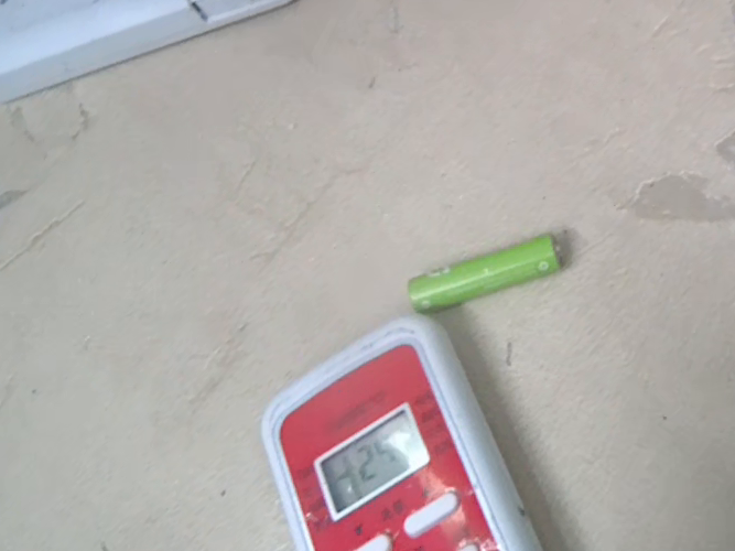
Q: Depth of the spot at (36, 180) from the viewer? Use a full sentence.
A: The z-distance from the camera to the spot at (36, 180) is 30.5 centimeters.
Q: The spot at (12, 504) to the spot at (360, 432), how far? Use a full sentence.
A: As the crow flies, the spot at (12, 504) to the spot at (360, 432) is 12.2 centimeters.
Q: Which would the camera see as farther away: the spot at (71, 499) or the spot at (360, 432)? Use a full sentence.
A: Comparing the spot at (71, 499) with the spot at (360, 432), the object at greater depth is the spot at (71, 499).
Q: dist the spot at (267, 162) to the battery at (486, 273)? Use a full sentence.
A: The vector from the spot at (267, 162) to the battery at (486, 273) has a length of 9.2 centimeters.
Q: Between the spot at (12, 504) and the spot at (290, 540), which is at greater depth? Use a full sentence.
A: For the spot at (12, 504) versus the spot at (290, 540), the deeper object is the spot at (12, 504).
